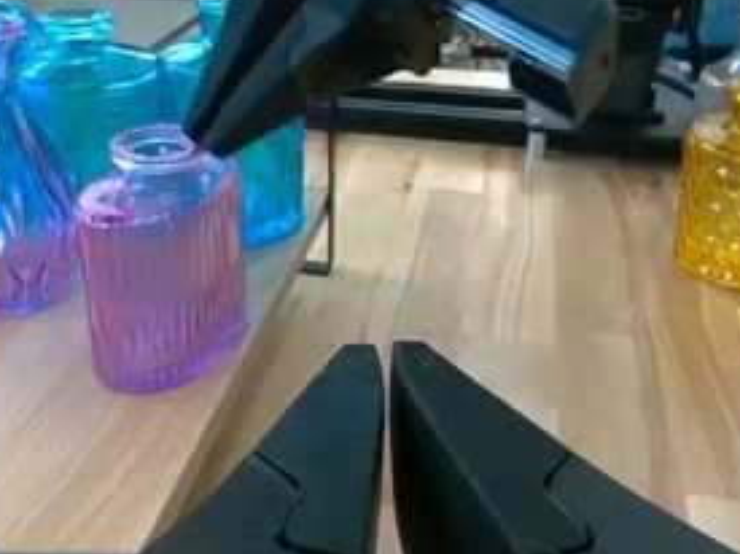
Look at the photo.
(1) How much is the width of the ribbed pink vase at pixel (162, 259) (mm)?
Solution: The ribbed pink vase at pixel (162, 259): about 56 millimeters.
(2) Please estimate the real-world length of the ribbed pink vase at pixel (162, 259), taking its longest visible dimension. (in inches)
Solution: My estimate is 3.6 inches.
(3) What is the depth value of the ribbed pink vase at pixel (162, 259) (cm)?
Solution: The camera is 29.8 centimeters from the ribbed pink vase at pixel (162, 259).
